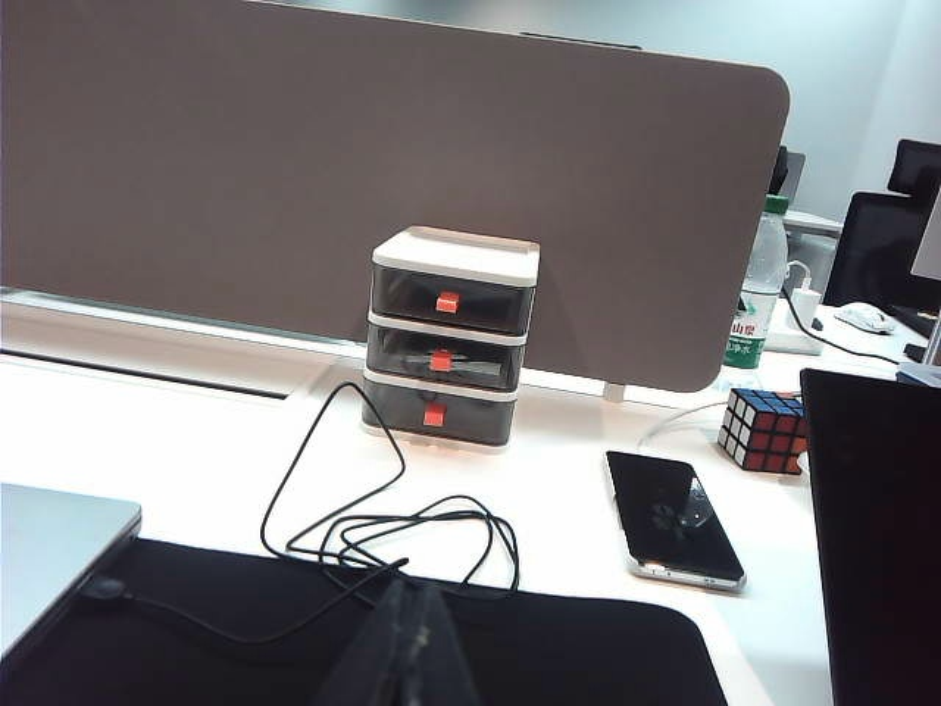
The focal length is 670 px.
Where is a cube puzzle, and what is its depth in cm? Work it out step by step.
Location: (762, 434)
Edge pixels: (759, 469), (767, 391)
Size in the image = sqrt((767 - 759)^2 + (469 - 391)^2) = 78 px
Real size: about 7.2 cm
Distance = focal length * real size / size in the image = 670 * 7.2 / 78 = 61.8 cm
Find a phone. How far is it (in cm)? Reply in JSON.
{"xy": [678, 543], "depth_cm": 46.5}
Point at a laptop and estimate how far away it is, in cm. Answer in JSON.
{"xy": [874, 430], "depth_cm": 36.8}
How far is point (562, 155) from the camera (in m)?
0.645
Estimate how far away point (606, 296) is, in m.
0.690
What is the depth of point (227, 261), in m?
0.713
